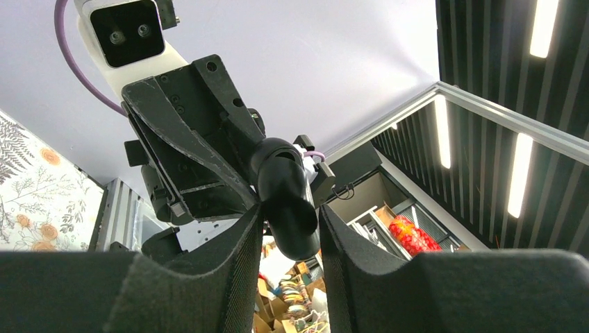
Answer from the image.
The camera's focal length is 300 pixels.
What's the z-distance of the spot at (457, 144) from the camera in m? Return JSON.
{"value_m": 3.350}
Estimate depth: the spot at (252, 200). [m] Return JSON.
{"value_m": 0.162}
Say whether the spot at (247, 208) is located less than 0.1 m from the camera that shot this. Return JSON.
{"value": false}
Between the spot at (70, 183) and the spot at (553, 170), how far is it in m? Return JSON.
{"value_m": 3.203}
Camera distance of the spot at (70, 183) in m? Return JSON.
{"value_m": 0.574}
